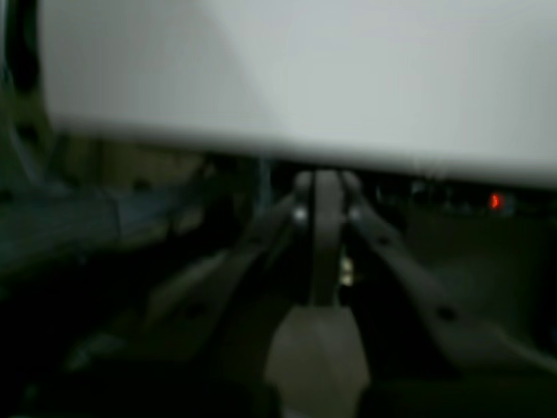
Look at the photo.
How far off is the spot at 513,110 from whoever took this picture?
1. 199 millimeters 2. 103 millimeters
2
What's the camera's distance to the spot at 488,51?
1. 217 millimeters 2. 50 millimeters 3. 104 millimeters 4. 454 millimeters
3
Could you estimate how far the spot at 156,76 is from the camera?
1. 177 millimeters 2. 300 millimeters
1
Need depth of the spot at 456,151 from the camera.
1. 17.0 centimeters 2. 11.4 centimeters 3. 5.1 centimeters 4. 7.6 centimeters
2
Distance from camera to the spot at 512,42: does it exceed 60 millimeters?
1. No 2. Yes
2
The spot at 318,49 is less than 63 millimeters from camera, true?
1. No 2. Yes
1
